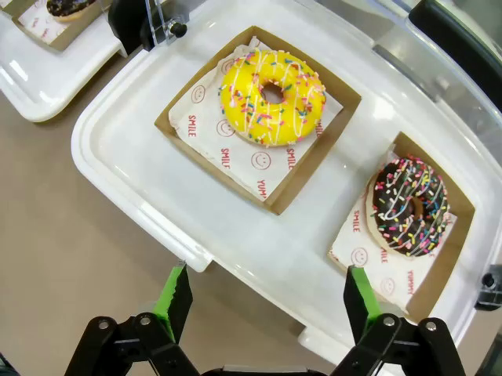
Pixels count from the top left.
An arrow drawn on the photo from the yellow donut at (274, 124) to the sprinkled chocolate donut at (406, 204) points which way horizontally, left or right?
right

If you tore the picture into two strips with a vertical tear separating the yellow donut at (274, 124) from the sprinkled chocolate donut at (406, 204), which strip would the yellow donut at (274, 124) be on, the right or left strip?
left

Trimming the image from the bottom edge upward, which of the sprinkled chocolate donut at (406, 204) or the yellow donut at (274, 124) stays visible longer?
the yellow donut

